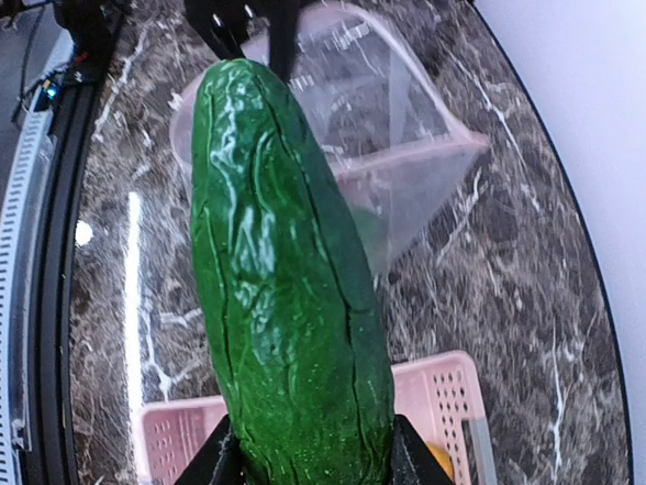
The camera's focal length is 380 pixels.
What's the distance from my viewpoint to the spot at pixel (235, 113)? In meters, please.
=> 0.071
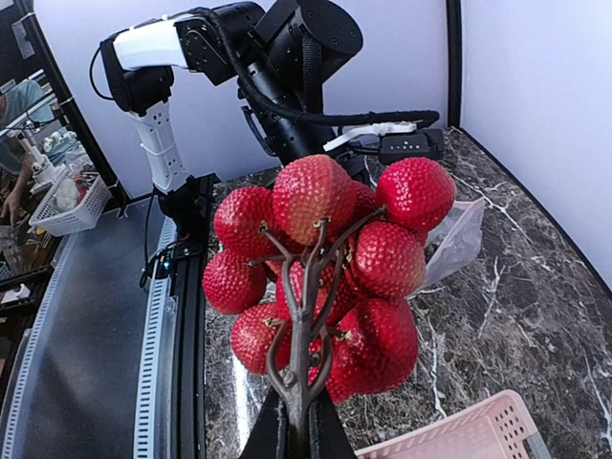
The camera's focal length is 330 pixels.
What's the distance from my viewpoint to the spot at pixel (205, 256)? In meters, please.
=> 0.665
